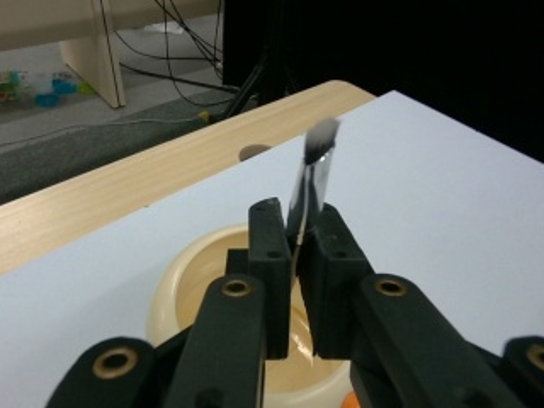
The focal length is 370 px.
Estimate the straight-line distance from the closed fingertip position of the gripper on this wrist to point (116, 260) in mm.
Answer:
204

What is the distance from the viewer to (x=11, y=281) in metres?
0.25

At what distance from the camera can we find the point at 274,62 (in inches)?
51.78

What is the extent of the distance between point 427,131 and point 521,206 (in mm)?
135

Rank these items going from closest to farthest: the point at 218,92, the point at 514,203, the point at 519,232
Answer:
the point at 519,232
the point at 514,203
the point at 218,92

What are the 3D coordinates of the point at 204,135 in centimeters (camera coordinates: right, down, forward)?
(-8.0, -8.2, 43.8)

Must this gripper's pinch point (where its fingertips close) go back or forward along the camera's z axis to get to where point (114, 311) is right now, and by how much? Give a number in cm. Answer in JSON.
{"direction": "forward", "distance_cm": 13.0}

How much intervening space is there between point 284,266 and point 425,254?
269 millimetres

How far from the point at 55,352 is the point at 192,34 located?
1.44m

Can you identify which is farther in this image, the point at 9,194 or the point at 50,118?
the point at 50,118

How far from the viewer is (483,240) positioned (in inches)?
13.18

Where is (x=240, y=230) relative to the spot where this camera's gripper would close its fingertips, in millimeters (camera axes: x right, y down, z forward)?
(-21, 5, 67)

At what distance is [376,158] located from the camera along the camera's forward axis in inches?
15.95

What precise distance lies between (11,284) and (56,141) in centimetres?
134.3

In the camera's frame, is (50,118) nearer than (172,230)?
No

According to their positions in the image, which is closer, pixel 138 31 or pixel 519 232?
pixel 519 232

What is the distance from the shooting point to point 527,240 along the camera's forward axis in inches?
13.41

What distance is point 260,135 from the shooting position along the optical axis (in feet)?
1.48

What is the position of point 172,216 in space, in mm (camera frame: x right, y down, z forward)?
(-85, 11, 310)

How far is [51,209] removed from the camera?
0.33 m

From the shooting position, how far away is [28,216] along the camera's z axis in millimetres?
319

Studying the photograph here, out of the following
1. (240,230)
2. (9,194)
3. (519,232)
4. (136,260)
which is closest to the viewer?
(240,230)

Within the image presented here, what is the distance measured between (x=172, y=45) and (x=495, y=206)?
6.665 feet

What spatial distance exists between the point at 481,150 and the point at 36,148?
1460 mm

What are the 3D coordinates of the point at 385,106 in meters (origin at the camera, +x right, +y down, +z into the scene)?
(0.148, -0.128, 0.488)

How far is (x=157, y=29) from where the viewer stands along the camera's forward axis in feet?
6.93

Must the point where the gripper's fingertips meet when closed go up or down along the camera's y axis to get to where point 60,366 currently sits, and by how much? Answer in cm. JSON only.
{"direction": "down", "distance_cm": 9.0}
